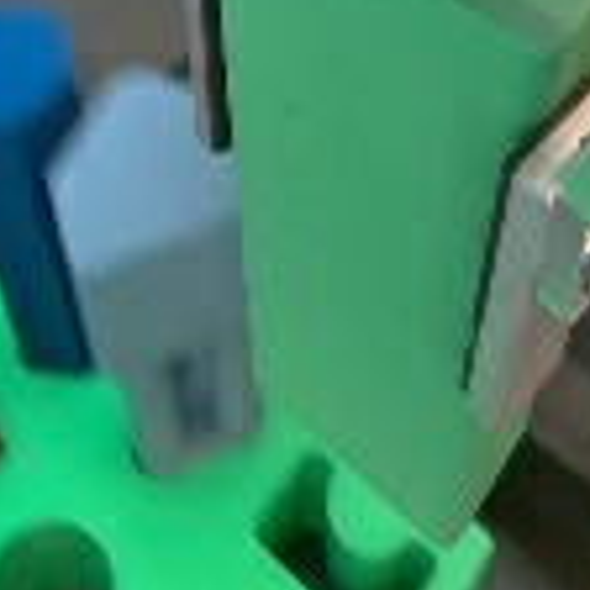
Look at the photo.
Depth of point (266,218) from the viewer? around 18.0 cm
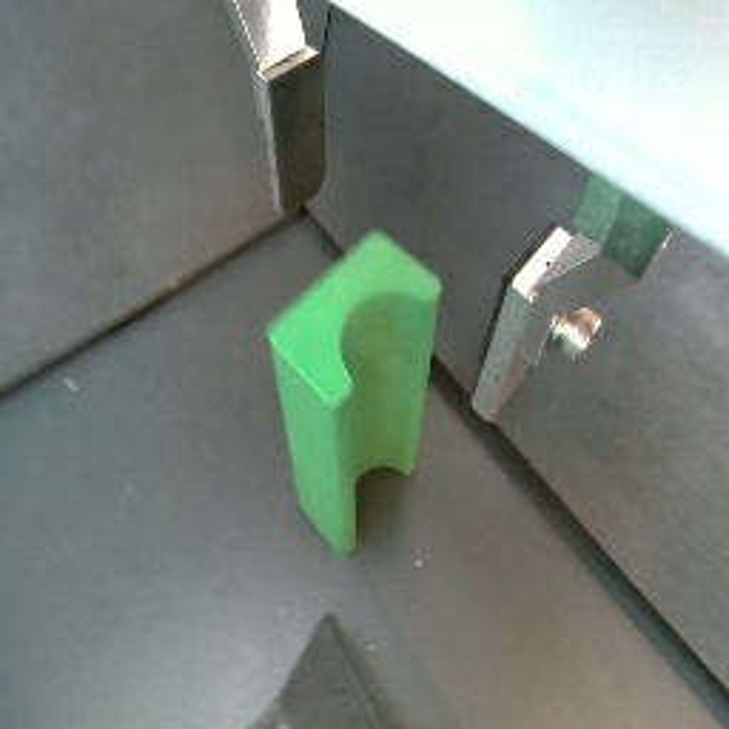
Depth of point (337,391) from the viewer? around 14.6 cm
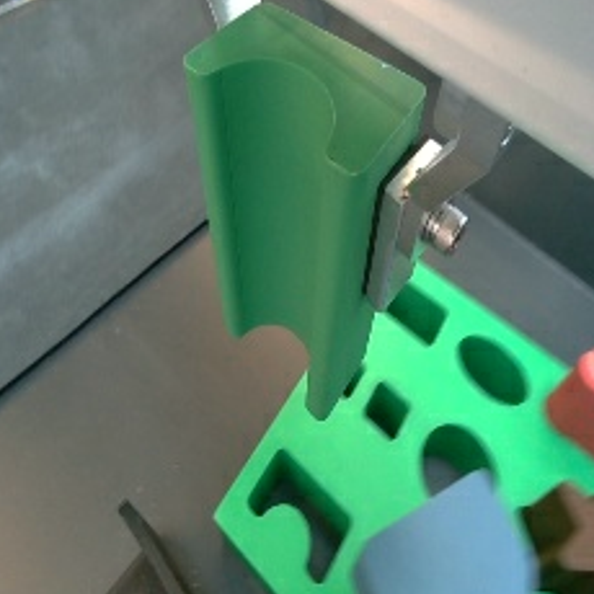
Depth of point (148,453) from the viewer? around 33.1 cm
